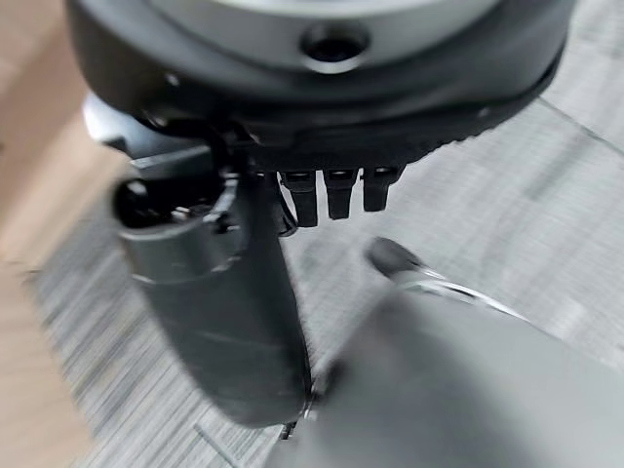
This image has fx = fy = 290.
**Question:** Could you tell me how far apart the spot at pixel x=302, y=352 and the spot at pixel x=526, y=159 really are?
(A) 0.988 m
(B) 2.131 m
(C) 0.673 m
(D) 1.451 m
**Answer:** C

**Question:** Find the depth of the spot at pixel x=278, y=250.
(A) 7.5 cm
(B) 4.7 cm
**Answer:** A

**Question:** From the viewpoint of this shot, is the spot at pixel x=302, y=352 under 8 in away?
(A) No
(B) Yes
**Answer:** B

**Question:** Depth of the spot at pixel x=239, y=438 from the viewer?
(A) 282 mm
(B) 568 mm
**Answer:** B

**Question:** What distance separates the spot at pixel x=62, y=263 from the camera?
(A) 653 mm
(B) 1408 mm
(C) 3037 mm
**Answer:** A

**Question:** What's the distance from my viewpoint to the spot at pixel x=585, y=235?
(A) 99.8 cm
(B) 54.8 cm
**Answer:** B

